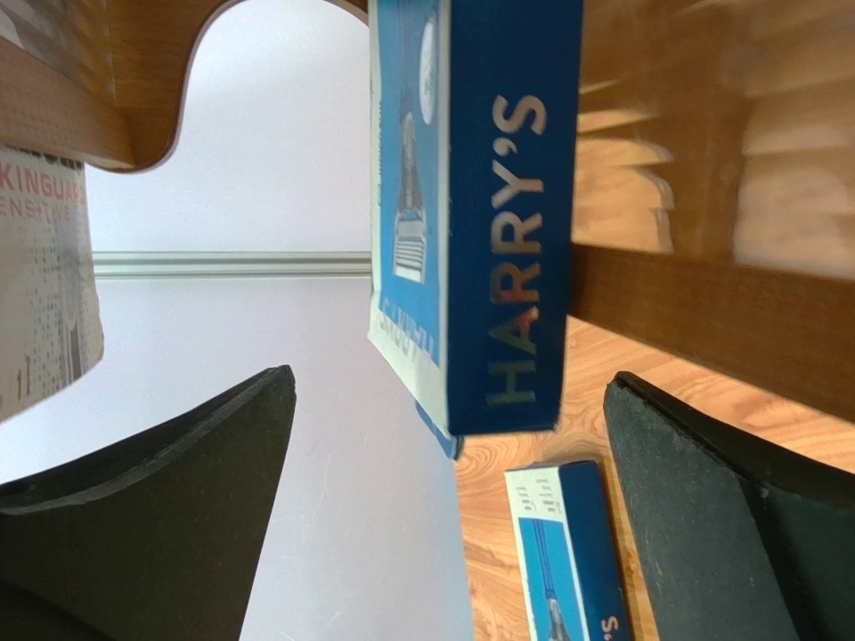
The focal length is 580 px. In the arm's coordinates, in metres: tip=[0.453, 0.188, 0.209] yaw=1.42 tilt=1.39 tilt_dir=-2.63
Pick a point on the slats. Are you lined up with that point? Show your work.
Slats: pixel (799, 334)
Going straight down, the gripper lands at: (449, 384)
Offset right in the image: about 0.074 m
Offset up in the image: about 0.013 m
Image right, in the arm's axes = (cos(yaw), sin(yaw)) = (cos(1.42), sin(1.42)) = (0.150, 0.989)
Image up, in the arm's axes = (-sin(yaw), cos(yaw)) = (-0.989, 0.150)
Move = offset right * image right + offset up * image up = 0.074 * (0.150, 0.989) + 0.013 * (-0.989, 0.150) = (-0.002, 0.075) m
Goal = tip + move = (0.453, 0.188) + (-0.002, 0.075) = (0.451, 0.263) m
Distance to move = sqrt((-0.002)^2 + 0.075^2) = 0.075 m
Lined up (within 0.02 m)? 0.075 >= 0.02, so no
